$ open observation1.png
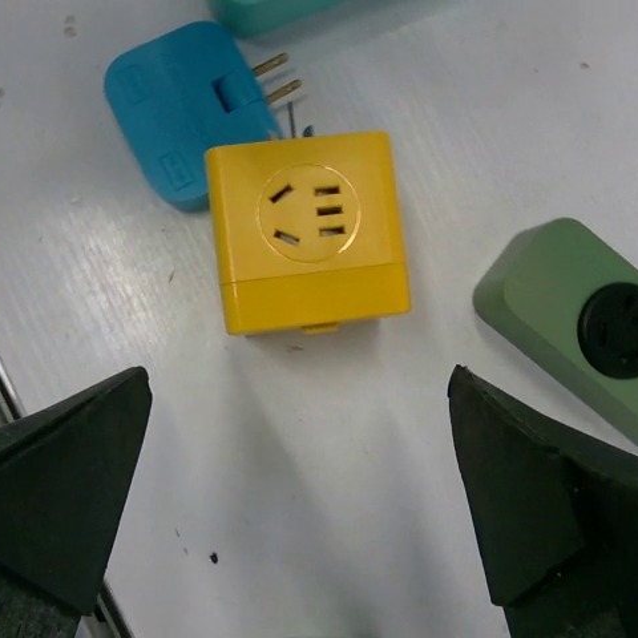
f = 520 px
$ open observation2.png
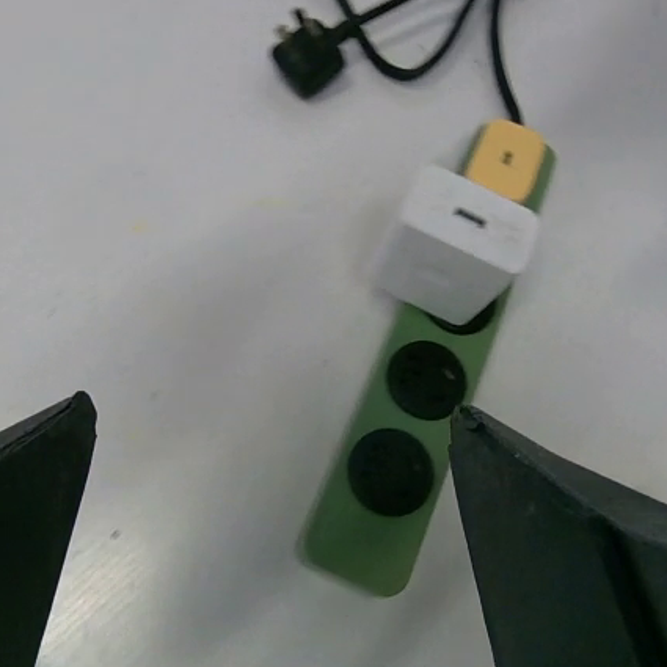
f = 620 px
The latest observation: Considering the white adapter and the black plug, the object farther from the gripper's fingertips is the black plug.
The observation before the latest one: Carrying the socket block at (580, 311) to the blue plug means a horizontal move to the left in the frame.
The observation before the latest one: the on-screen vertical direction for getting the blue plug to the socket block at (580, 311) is down
